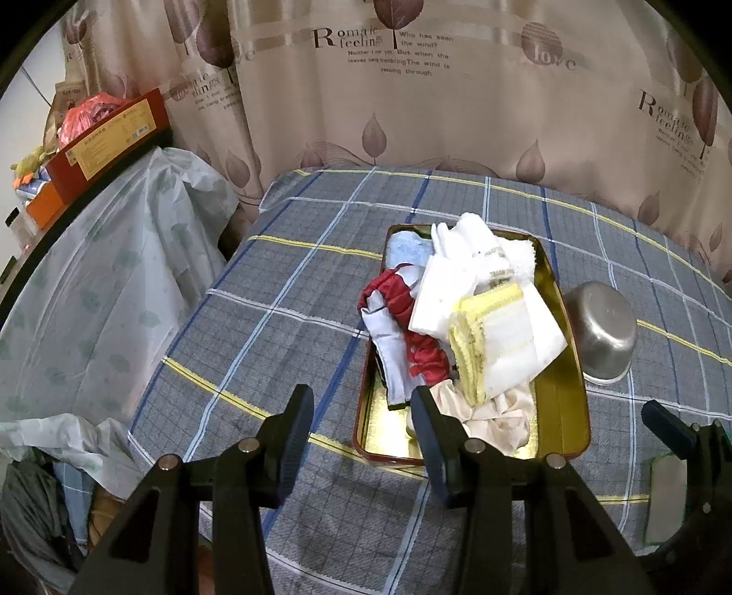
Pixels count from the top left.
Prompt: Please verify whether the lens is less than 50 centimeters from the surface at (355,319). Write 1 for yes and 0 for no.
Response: 1

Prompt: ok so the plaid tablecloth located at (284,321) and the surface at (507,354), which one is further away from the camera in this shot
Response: It's the plaid tablecloth located at (284,321).

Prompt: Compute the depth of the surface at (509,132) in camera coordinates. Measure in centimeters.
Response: Roughly 34.1 centimeters.

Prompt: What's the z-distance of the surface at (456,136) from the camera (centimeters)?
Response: 38.8 centimeters.

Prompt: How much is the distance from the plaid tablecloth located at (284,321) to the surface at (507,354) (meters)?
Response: Roughly 0.219 meters in a straight line.

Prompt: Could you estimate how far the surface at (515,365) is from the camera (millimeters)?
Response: Close to 181 millimeters.

